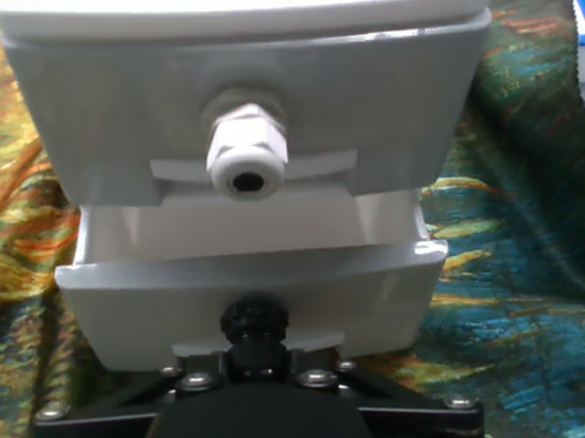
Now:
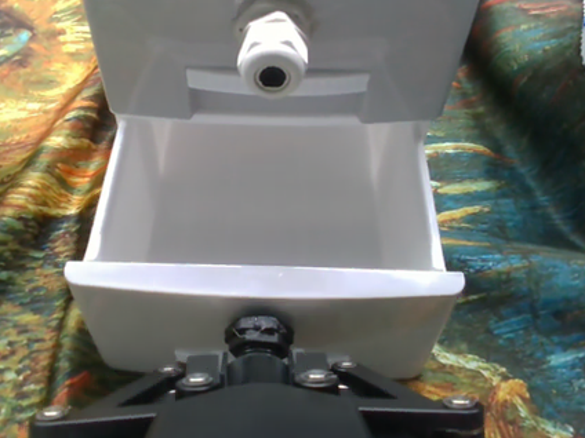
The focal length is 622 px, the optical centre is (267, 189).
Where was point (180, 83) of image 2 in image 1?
[145, 175]
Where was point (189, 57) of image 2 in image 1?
[151, 148]
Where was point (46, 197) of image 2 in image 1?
[4, 281]
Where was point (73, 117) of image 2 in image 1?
[31, 185]
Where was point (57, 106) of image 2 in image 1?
[13, 167]
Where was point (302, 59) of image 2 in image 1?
[281, 159]
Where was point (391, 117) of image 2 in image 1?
[382, 191]
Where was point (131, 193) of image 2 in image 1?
hidden
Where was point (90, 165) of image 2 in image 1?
[54, 235]
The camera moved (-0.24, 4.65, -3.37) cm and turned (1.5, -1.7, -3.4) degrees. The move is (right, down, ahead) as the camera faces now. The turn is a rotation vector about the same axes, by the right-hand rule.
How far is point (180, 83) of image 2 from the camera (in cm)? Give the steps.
Same point in image 1: (145, 175)
Lens distortion: small
Corrected for the turn = (145, 175) rotated by (-1.5, 1.7, 3.4) degrees = (165, 185)
Parallax in y = 185 - 83 = 102 px
Pixels from centre = 185 - 189 = -4 px
Depth = (focal length × move down - pixels from centre × move ahead) / parallax = (622 × 4.65 - (-4) × (-3.37)) / 102 = (2892.3 - 13.48) / 102 = 2878.82 / 102 = 28.2 cm
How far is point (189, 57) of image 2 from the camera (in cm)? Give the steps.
Same point in image 1: (151, 148)
Lens distortion: small
Corrected for the turn = (151, 148) rotated by (-1.5, 1.7, 3.4) degrees = (172, 158)
Parallax in y = 158 - 57 = 101 px
Pixels from centre = 158 - 189 = -31 px
Depth = (focal length × move down - pixels from centre × move ahead) / parallax = (622 × 4.65 - (-31) × (-3.37)) / 101 = (2892.3 - 104.47) / 101 = 2787.83 / 101 = 27.6 cm
